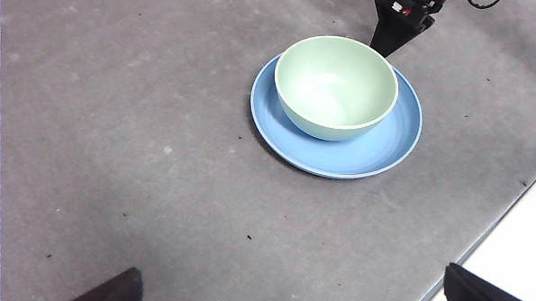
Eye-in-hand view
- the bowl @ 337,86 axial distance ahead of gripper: 412 millimetres.
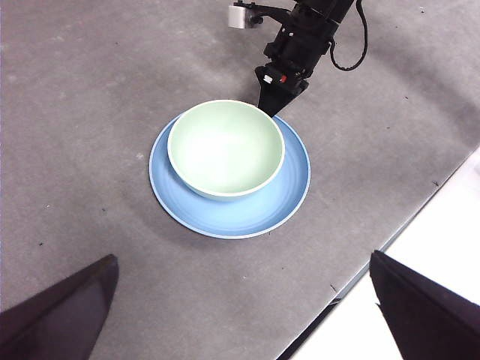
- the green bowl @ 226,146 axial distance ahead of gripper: 334 millimetres.
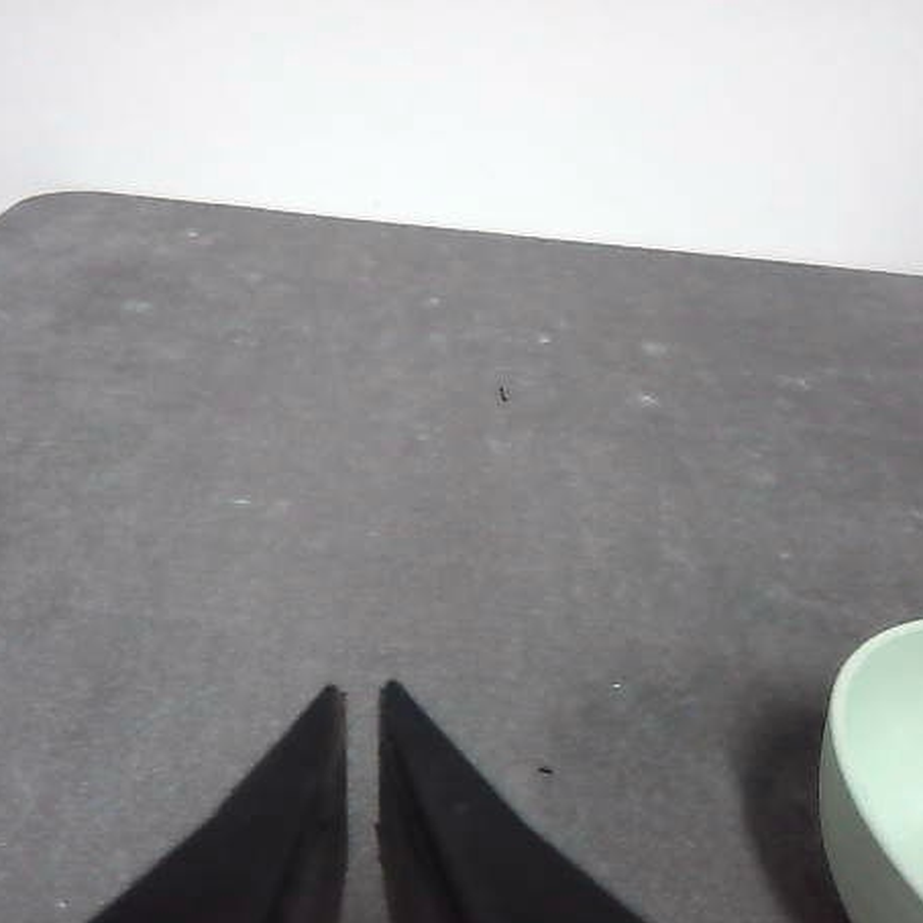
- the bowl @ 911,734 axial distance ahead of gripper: 114 millimetres.
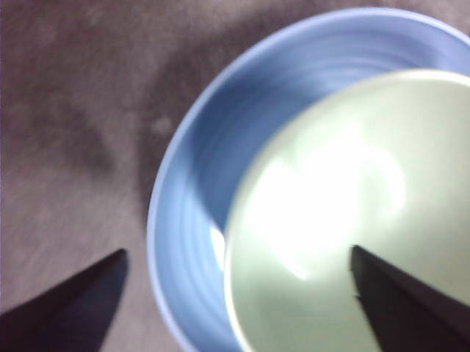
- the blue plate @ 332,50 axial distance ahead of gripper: 53 millimetres.
